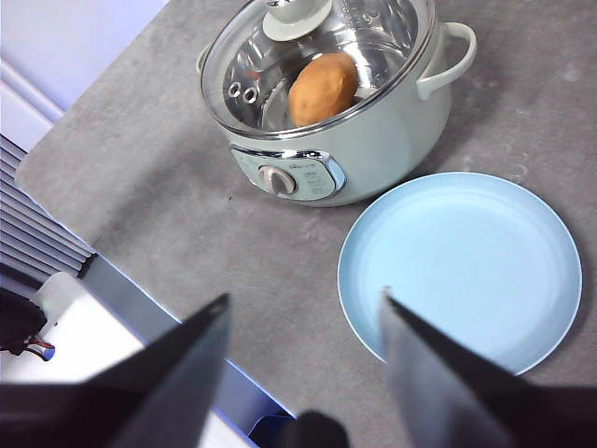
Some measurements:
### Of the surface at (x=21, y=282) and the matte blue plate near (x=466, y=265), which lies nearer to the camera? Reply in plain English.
Of the surface at (x=21, y=282) and the matte blue plate near (x=466, y=265), nearest the camera position is the matte blue plate near (x=466, y=265).

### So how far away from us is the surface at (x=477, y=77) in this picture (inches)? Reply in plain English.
Seen from the camera, the surface at (x=477, y=77) lies at a depth of 19.2 inches.

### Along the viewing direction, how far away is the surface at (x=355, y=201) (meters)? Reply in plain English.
Looking through the camera, the surface at (x=355, y=201) is about 0.436 meters away.

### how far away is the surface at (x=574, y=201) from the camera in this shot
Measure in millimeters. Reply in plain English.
The z-distance from the camera to the surface at (x=574, y=201) is 381 millimeters.

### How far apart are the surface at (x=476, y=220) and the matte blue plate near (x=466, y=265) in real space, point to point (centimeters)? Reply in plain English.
The vector from the surface at (x=476, y=220) to the matte blue plate near (x=466, y=265) has a length of 4.7 centimeters.

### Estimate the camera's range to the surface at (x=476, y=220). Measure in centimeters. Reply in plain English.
The estimated depth of the surface at (x=476, y=220) from the camera is 40.0 centimeters.

